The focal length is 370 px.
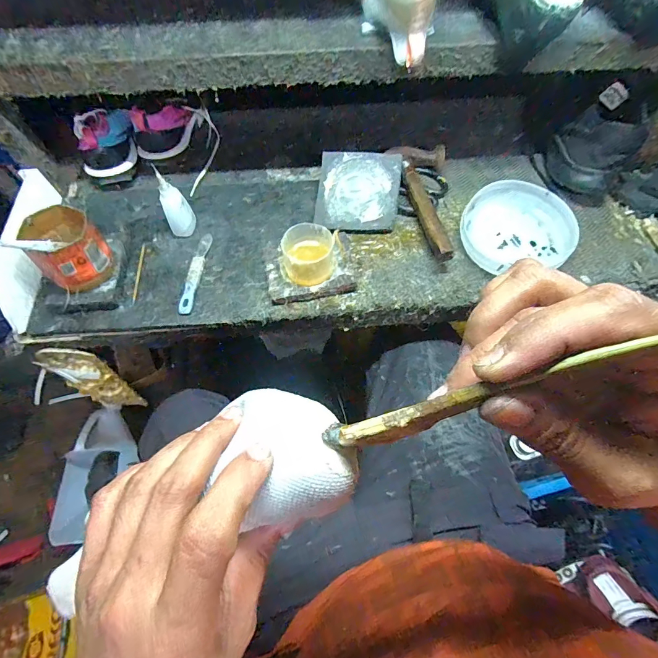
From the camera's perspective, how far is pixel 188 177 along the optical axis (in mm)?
602

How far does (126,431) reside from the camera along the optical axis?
0.859 metres

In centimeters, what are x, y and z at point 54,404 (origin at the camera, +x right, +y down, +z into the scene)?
(-80.7, 22.1, 109.5)

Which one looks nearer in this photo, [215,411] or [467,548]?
[467,548]

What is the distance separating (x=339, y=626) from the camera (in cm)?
33.0

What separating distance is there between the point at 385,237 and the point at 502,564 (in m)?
0.409

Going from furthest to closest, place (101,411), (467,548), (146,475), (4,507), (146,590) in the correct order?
(4,507) > (101,411) > (467,548) > (146,475) > (146,590)

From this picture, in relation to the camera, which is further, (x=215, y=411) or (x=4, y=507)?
(x=4, y=507)

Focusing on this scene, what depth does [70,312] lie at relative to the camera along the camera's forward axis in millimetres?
498

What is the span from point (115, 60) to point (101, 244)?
21.2 cm

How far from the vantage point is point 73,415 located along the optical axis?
1.130 metres

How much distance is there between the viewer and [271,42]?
0.440 metres

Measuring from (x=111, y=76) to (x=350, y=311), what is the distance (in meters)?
0.396

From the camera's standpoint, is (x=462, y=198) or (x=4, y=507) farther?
(x=4, y=507)

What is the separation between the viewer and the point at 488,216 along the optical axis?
0.542 meters

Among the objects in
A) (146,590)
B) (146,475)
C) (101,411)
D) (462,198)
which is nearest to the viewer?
(146,590)

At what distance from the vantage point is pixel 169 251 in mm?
551

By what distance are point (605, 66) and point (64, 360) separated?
81.6 cm

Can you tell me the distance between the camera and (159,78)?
1.454 feet

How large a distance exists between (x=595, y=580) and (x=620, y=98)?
847 millimetres

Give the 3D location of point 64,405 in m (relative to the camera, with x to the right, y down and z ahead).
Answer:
(-0.791, 0.228, 1.115)

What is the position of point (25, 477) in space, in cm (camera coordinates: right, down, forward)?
(-84.5, 41.2, 103.7)

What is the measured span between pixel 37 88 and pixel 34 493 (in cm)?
108.2
